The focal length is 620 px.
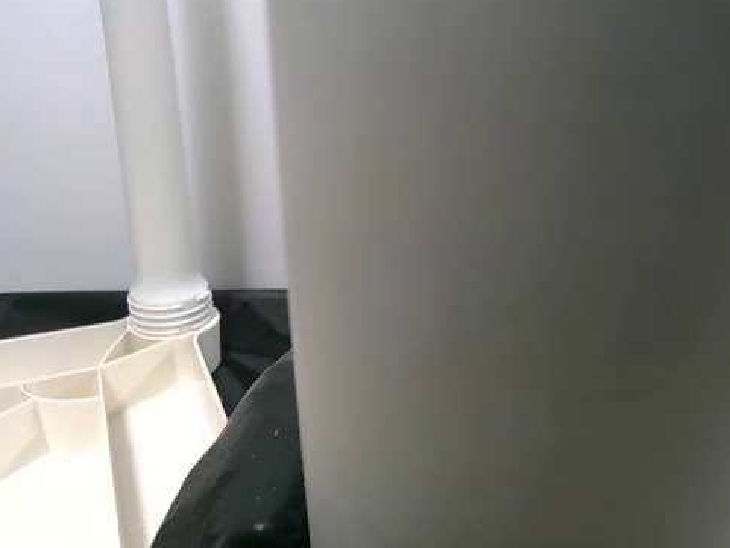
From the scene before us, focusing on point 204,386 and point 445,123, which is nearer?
point 445,123

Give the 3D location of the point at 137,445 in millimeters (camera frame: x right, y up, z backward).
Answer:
(-105, -80, -290)

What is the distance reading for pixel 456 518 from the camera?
56mm

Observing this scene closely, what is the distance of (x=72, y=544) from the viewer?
0.243m

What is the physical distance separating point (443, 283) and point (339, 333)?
0.040 ft

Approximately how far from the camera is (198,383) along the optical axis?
1.102 ft

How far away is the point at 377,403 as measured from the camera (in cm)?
5.5

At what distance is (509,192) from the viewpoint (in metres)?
0.043

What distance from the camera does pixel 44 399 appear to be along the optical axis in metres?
0.301

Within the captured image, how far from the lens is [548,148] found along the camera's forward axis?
42 mm

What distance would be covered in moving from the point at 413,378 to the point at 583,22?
0.030 m

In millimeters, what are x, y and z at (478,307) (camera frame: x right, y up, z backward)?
(9, -3, -48)

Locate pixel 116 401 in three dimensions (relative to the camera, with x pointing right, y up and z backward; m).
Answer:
(-0.123, -0.063, -0.312)

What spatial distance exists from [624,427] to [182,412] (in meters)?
0.295

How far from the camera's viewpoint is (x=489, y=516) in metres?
0.056

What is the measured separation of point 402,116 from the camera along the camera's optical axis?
45 millimetres

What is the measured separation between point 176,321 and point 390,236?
0.337m

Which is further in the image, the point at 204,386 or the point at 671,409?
the point at 204,386

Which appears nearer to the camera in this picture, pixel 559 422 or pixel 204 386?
pixel 559 422

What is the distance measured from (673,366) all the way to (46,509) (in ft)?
0.913

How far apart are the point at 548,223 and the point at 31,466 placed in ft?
0.975
